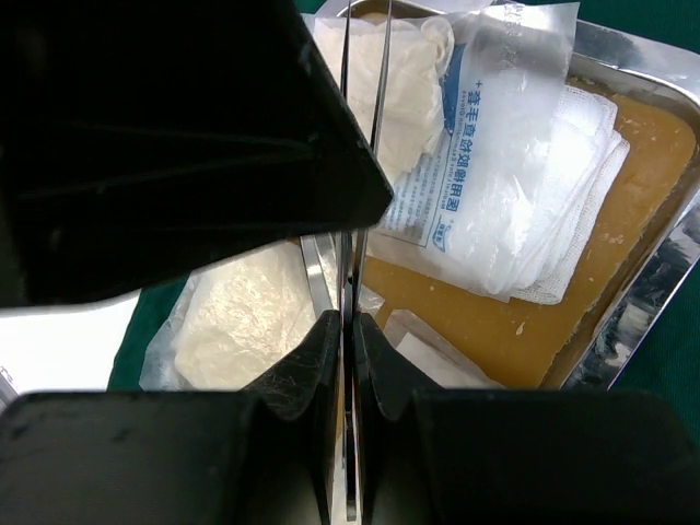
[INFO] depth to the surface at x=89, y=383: 303 millimeters
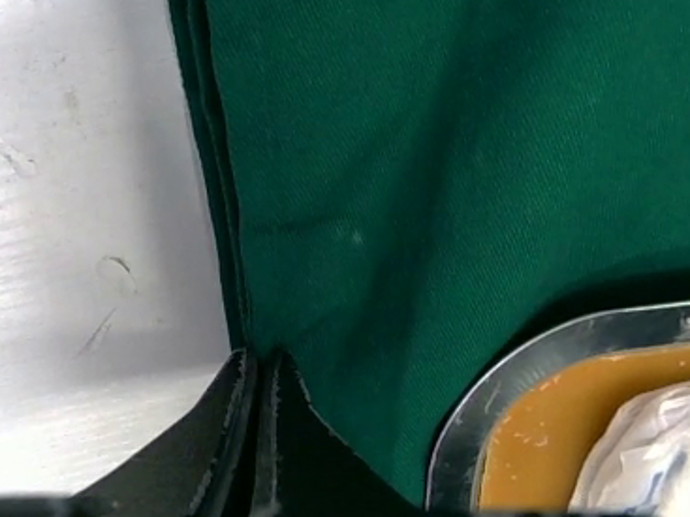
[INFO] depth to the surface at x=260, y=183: 136 millimeters
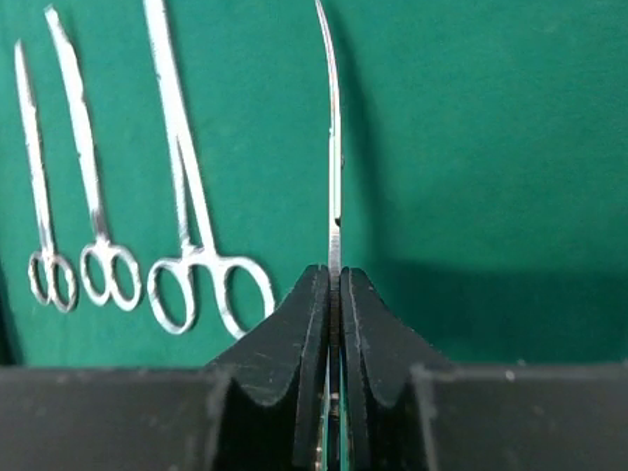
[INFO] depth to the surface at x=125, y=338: 262 millimeters
